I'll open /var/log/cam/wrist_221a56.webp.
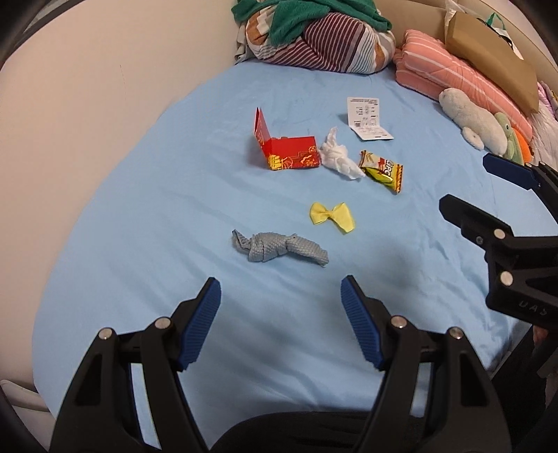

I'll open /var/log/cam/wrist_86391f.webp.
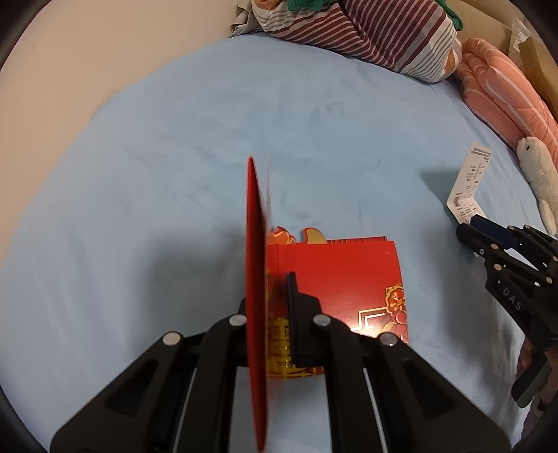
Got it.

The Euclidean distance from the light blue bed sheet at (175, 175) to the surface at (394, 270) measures 191 mm.
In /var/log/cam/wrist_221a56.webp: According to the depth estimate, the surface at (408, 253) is 279 mm from the camera.
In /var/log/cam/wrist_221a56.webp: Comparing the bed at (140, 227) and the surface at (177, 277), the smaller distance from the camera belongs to the surface at (177, 277).
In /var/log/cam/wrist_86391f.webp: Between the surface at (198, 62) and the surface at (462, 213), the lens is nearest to the surface at (462, 213).
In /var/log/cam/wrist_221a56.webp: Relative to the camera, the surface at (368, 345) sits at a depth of 72 mm.
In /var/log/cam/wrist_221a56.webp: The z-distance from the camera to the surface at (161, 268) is 290 mm.
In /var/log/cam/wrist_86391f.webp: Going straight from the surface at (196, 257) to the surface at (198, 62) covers 379 mm.
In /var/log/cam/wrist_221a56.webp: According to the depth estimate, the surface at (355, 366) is 216 mm from the camera.
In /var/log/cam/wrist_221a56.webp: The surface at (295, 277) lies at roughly 277 mm from the camera.
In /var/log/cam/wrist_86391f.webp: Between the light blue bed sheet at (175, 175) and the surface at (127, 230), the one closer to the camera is the surface at (127, 230).
